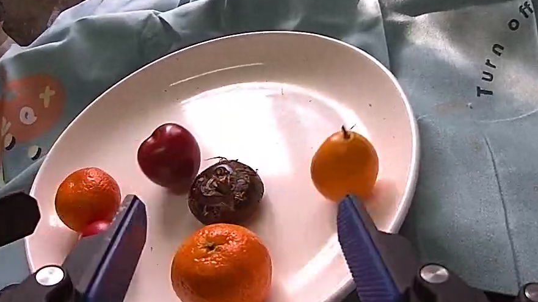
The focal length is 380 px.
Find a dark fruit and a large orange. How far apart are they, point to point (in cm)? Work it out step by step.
Dark fruit: pixel (226, 191), depth ≈ 19.7 cm
Large orange: pixel (220, 268), depth ≈ 14.5 cm
Gap in the image plane ≈ 2.1 cm
Depth gap = 19.7 - 14.5 = 5.2 cm
Total distance = sqrt(gap in the image plane^2 + depth gap^2) = sqrt(2.1^2 + 5.2^2) = 5.6 cm
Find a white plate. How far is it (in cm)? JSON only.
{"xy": [261, 100], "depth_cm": 28.2}
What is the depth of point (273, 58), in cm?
29.8
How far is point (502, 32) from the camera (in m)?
0.237
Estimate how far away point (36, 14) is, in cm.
130.4
